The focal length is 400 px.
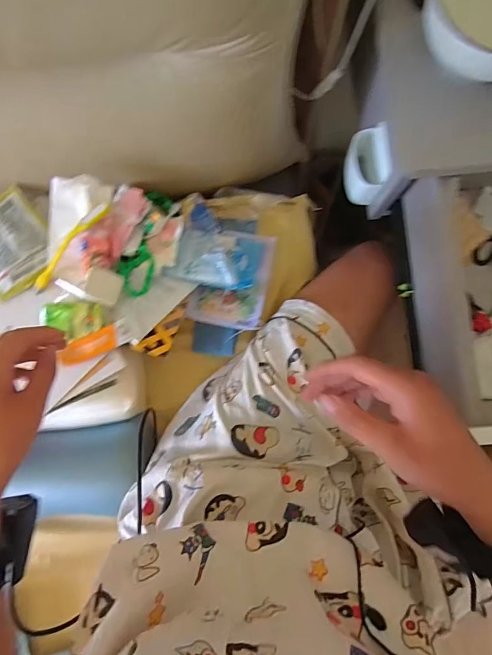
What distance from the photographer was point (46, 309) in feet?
1.70

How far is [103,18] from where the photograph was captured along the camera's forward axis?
1.207ft

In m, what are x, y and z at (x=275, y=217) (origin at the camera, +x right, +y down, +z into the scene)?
(0.046, -0.174, 0.619)

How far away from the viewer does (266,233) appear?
0.62 metres

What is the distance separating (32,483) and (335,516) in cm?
36.6

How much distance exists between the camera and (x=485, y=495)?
0.28 metres

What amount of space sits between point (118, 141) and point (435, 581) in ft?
2.30

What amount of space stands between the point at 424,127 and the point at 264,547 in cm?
52.7

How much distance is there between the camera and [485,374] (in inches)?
21.43

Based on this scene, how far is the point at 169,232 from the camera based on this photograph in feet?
1.91

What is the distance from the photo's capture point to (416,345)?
0.57 meters

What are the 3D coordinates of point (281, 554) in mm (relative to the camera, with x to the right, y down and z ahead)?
(33, 209, 368)

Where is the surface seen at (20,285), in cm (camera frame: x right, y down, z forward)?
(-31.5, -5.8, 54.6)

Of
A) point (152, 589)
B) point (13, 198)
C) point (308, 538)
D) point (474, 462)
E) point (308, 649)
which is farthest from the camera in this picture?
point (13, 198)

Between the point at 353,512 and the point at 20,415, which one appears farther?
the point at 353,512

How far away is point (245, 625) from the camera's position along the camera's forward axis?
0.945 feet

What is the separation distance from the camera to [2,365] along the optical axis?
329mm

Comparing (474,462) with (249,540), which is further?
(249,540)

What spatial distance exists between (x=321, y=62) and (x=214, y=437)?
1.721 ft

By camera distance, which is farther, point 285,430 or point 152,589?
point 285,430

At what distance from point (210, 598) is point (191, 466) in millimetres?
155

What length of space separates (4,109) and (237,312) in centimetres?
39.1

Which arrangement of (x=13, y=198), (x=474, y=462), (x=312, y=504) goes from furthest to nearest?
1. (x=13, y=198)
2. (x=312, y=504)
3. (x=474, y=462)
